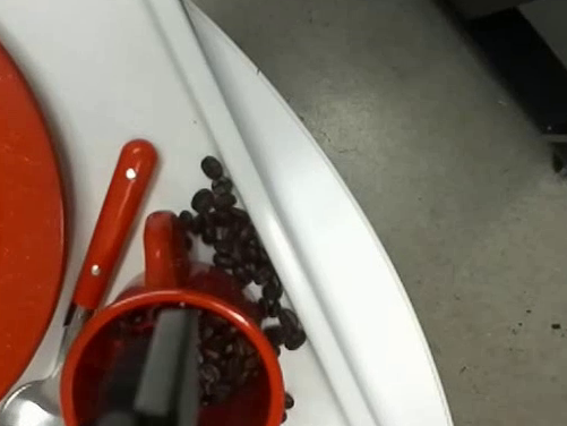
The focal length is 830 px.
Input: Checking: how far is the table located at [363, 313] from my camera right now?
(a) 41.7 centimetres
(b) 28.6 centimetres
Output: a
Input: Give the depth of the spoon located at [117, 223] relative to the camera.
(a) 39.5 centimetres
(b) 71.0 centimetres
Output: a
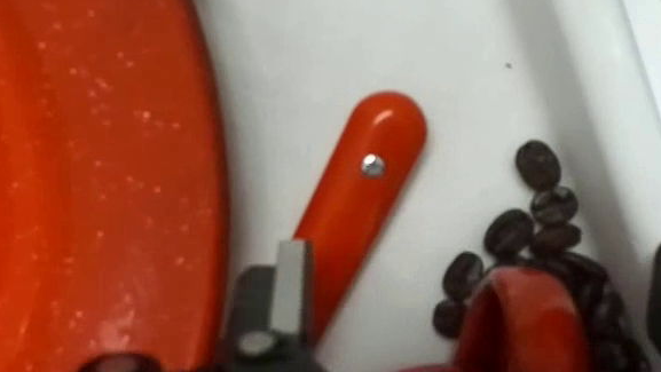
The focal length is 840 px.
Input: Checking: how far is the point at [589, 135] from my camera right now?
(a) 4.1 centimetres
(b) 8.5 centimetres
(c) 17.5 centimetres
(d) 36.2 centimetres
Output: c
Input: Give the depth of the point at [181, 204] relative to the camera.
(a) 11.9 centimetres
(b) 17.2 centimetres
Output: b
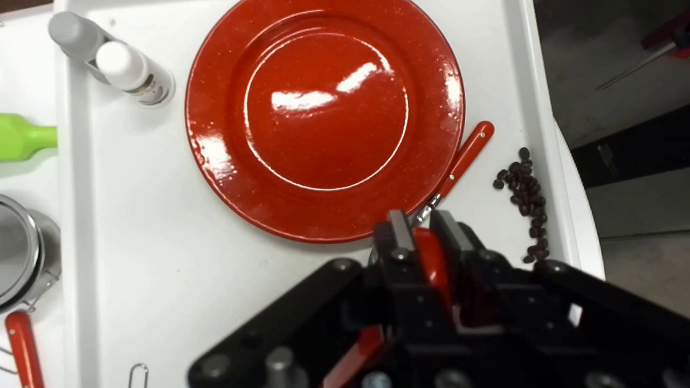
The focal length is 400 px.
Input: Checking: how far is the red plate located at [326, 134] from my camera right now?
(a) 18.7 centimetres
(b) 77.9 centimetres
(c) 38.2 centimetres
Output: c
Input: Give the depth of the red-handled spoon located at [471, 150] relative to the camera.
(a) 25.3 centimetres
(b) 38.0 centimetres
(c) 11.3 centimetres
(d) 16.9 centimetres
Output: b
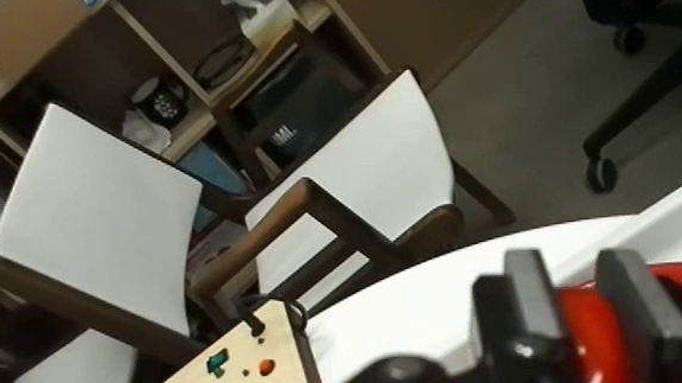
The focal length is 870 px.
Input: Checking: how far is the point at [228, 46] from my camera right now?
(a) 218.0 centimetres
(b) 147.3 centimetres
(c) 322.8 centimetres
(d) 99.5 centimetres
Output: a
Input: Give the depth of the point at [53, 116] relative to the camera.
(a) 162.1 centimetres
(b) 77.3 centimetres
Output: a
